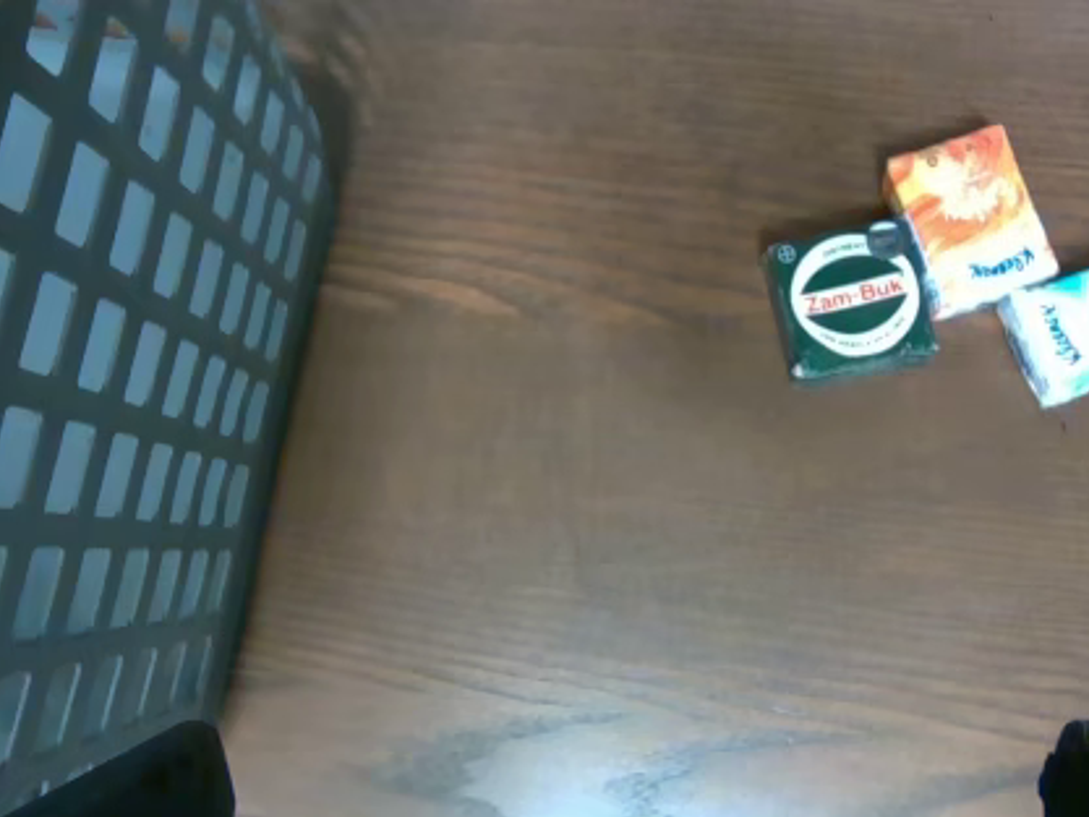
Set the gripper width for the orange packet at (x=954, y=184): how wide is it? Measure in inches. Answer: 1.9
Along the viewing direction, how far away is the orange packet at (x=954, y=184)? Measure in inches. Answer: 14.6
wondering how long the orange packet at (x=954, y=184) is
Measure in inches. Answer: 2.9
